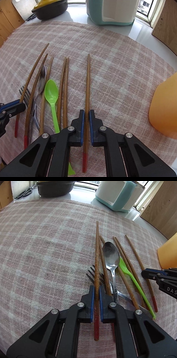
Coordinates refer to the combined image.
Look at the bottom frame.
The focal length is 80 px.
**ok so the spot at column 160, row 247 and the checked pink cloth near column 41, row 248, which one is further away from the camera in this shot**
The spot at column 160, row 247.

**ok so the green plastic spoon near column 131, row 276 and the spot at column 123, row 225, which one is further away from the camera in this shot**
The spot at column 123, row 225.

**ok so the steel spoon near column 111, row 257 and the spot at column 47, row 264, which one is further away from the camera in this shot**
The steel spoon near column 111, row 257.

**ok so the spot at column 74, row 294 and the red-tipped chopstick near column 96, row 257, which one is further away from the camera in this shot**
The red-tipped chopstick near column 96, row 257.

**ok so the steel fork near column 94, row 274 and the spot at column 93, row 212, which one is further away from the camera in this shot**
The spot at column 93, row 212.

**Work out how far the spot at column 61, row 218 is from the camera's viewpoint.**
~16.8 centimetres.

